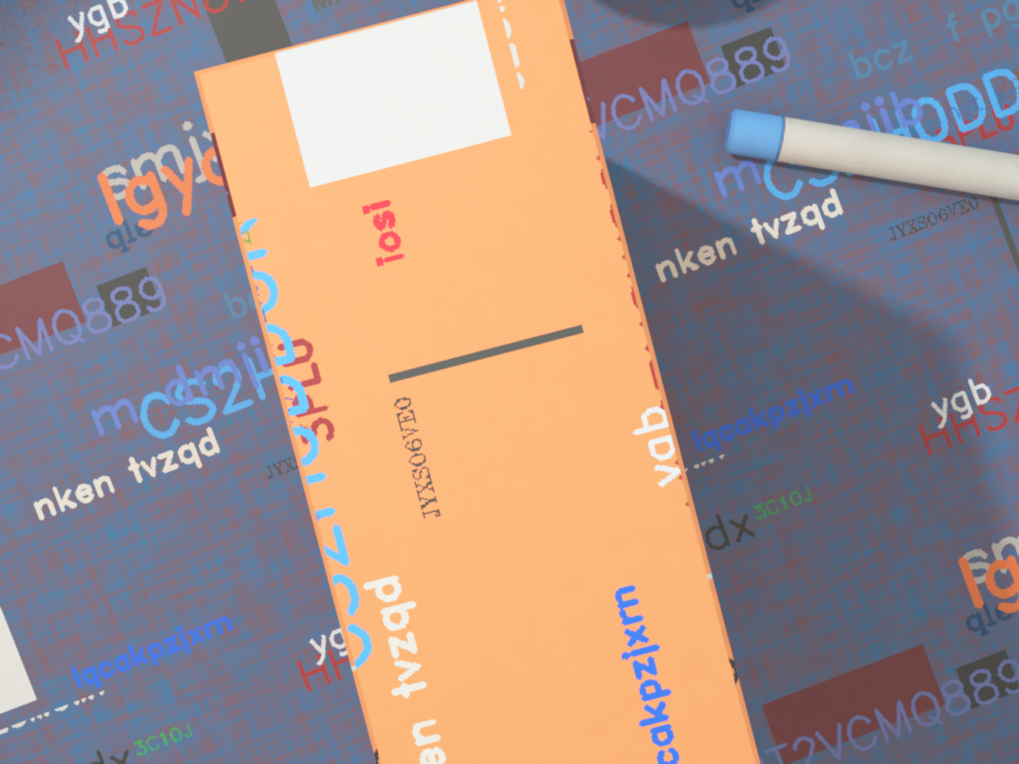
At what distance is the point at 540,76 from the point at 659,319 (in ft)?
0.740

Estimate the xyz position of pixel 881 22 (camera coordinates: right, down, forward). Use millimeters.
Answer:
(101, -97, 513)

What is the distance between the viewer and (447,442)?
0.297 m

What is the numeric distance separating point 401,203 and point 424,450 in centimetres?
3.9

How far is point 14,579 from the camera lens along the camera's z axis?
51.8cm

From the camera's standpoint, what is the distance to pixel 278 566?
1.700ft

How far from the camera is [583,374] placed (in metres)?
0.297

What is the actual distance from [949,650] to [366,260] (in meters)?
0.280

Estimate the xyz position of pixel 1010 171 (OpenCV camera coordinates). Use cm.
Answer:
(13.2, -5.6, 50.3)

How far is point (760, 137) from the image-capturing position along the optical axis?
1.649 ft

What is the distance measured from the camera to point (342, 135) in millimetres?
296

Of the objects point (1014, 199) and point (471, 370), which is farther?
point (1014, 199)

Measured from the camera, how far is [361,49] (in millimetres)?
295

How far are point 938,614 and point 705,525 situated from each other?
0.224ft

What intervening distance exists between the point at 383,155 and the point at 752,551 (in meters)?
0.252

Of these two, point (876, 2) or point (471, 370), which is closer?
point (471, 370)

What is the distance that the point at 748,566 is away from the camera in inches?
20.40

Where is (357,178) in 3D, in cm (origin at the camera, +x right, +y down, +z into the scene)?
(-2.4, -3.2, 29.6)

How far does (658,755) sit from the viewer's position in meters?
0.299
